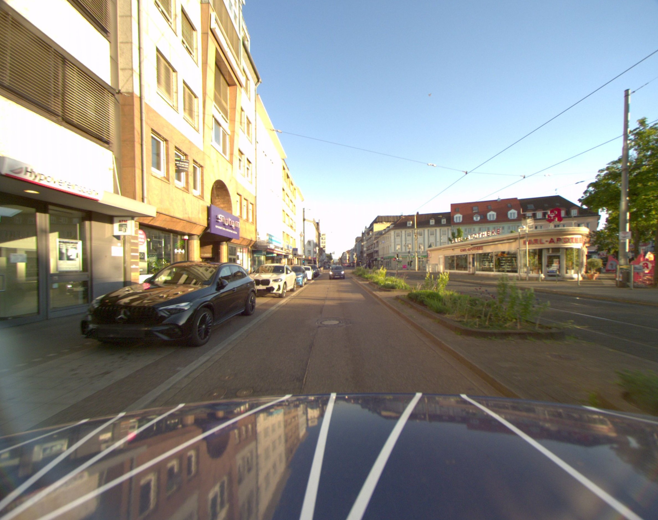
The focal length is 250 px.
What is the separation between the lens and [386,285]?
44.9 ft

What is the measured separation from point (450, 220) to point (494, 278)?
45676mm

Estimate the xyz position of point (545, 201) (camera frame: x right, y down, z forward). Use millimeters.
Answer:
(51151, -13850, 59128)

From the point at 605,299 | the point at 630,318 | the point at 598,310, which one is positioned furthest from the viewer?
the point at 605,299

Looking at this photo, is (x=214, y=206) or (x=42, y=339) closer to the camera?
(x=42, y=339)

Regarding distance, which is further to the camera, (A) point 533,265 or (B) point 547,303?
(A) point 533,265

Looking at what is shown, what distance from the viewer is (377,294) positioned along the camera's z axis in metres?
12.6

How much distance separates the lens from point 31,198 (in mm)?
5598

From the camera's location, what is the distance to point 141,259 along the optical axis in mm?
11083

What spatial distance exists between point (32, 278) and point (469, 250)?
33.5m

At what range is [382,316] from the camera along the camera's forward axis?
8.06 metres

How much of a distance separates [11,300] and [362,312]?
1004cm

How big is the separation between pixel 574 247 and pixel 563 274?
2.13m

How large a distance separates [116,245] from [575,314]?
49.0 feet

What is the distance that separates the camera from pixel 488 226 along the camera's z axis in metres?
60.2

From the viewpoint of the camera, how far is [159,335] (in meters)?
4.08

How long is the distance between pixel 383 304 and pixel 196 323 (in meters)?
6.85

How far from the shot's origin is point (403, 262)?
68.6 meters

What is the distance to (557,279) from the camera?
19587 millimetres

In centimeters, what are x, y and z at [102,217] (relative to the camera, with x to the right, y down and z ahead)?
(-698, -130, 799)

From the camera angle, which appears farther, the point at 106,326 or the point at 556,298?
the point at 556,298

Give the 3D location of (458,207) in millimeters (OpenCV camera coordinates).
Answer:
(34516, -13896, 67173)

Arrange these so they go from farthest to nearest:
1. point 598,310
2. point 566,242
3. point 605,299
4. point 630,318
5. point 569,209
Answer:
1. point 569,209
2. point 566,242
3. point 605,299
4. point 598,310
5. point 630,318
